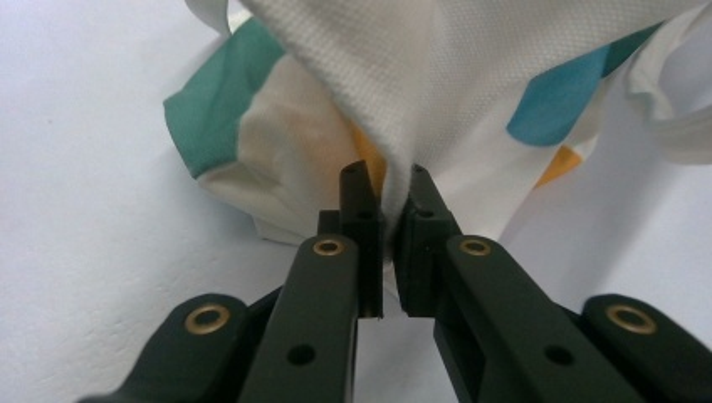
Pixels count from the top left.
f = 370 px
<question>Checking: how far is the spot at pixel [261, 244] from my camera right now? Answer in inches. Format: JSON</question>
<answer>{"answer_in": 5.7}</answer>
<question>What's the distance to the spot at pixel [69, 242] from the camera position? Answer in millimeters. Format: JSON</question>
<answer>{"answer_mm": 138}</answer>
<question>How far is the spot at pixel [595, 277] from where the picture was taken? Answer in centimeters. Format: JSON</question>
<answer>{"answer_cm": 15.2}</answer>
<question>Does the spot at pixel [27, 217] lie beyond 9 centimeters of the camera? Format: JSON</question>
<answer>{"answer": true}</answer>
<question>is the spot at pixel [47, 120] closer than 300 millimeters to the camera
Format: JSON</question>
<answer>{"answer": true}</answer>
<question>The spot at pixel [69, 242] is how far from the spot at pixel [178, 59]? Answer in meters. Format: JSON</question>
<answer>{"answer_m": 0.105}</answer>
